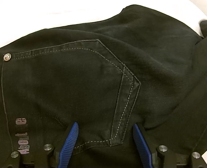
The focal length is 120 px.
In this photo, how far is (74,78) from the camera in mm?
142

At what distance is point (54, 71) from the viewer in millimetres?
143

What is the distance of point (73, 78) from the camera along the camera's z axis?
0.14m

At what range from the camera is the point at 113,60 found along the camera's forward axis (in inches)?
5.82

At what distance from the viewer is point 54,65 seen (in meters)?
0.14

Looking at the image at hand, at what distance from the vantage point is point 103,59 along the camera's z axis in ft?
0.49

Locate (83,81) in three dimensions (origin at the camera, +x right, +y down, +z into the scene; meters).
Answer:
(-0.024, -0.003, 0.142)

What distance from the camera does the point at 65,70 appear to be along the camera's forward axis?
0.469 ft

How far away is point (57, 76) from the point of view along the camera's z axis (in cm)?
14.2
